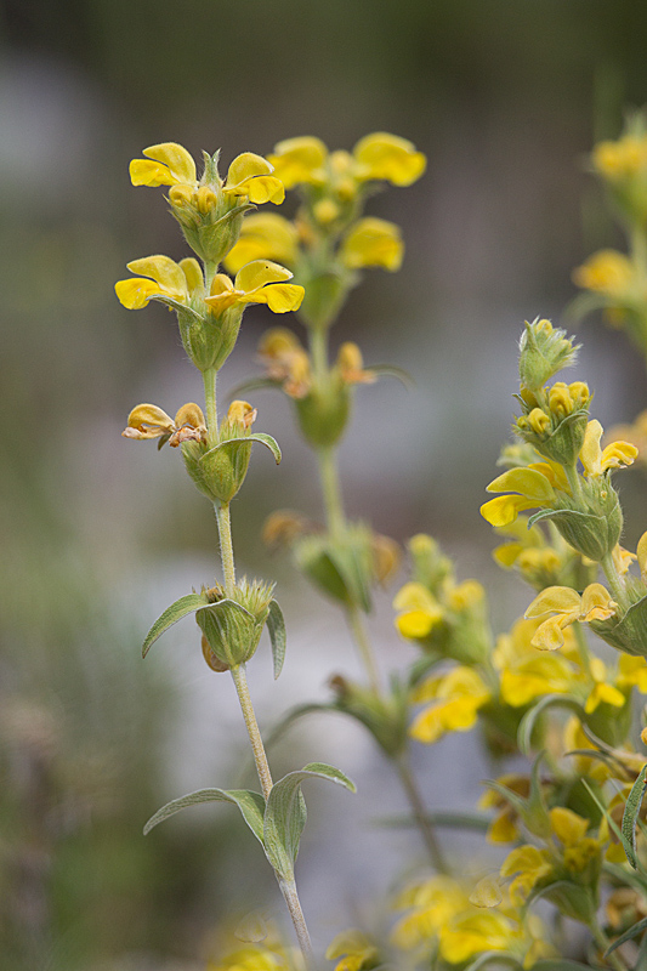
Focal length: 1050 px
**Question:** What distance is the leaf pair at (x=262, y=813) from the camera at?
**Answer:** 310 mm

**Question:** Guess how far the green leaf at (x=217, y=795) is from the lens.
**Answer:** 299 mm

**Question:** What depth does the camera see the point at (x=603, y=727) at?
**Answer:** 356 mm

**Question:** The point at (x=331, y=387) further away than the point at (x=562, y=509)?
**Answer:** Yep

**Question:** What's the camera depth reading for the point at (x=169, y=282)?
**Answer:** 329 mm

